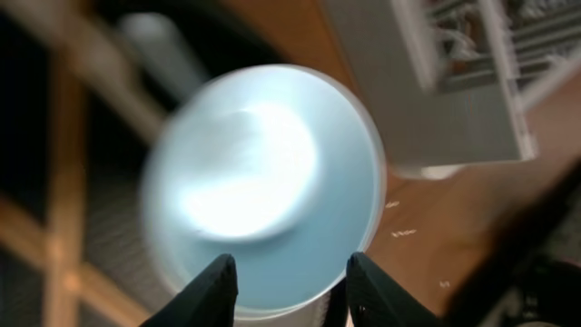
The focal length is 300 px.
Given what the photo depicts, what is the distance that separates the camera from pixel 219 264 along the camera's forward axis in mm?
84

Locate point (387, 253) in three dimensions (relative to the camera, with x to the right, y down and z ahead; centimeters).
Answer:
(7.9, 7.5, 24.7)

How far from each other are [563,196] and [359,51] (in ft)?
1.118

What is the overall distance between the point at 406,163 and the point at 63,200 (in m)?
0.215

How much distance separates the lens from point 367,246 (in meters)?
0.237

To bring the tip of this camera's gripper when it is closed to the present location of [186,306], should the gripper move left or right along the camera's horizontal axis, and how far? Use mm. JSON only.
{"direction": "left", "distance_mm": 21}

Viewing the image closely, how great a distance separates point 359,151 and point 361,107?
0.220ft

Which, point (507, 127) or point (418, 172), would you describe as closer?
point (507, 127)

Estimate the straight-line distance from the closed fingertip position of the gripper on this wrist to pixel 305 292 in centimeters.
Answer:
6.8

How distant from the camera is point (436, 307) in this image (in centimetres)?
27.5

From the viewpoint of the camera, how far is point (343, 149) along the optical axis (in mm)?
176

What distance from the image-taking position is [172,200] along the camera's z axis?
0.162 metres

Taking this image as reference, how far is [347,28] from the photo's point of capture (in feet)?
0.650

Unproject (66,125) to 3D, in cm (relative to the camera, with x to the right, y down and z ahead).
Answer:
(-11.3, -1.9, 14.6)

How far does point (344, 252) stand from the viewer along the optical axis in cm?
16.5

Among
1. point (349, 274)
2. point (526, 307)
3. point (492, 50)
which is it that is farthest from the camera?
point (526, 307)

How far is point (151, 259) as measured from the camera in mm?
166

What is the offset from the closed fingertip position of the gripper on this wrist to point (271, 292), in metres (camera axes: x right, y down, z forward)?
(-0.010, 0.034, 0.060)

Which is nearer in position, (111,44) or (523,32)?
(111,44)

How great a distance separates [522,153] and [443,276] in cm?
17.1

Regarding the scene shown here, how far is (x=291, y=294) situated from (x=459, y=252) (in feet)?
0.692

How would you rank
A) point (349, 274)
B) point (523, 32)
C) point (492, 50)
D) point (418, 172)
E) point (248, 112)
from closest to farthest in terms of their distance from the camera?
point (349, 274), point (492, 50), point (248, 112), point (418, 172), point (523, 32)

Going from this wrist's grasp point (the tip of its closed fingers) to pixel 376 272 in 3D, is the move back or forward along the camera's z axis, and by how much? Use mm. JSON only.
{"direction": "back", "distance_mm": 18}

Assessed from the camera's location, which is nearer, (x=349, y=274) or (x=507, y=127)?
(x=349, y=274)

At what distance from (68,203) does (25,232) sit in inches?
0.84

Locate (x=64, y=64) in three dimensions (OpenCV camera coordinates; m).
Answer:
(-0.113, -0.049, 0.143)

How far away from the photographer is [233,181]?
0.175m
